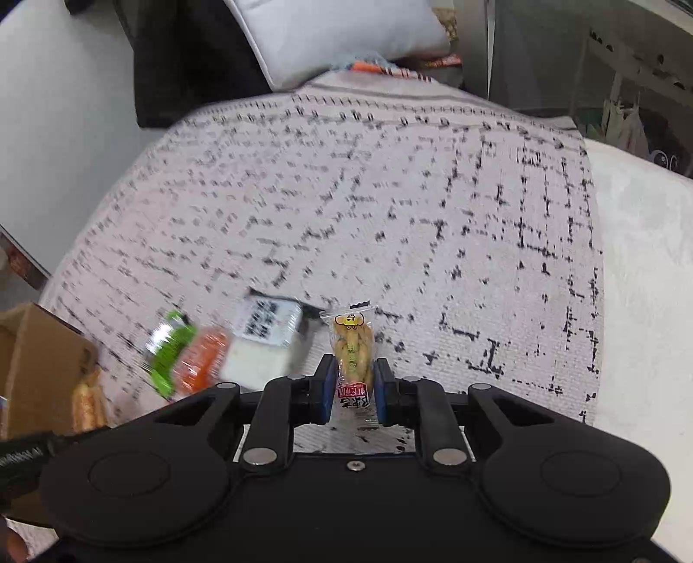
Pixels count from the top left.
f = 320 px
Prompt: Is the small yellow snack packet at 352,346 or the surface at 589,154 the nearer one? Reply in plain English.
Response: The small yellow snack packet at 352,346 is closest.

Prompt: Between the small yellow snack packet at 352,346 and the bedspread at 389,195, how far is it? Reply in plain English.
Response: Roughly 16.8 cm.

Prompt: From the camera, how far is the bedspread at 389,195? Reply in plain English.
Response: Approximately 26.8 cm.

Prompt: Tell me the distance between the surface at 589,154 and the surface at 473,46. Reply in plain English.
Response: ~23.5 cm

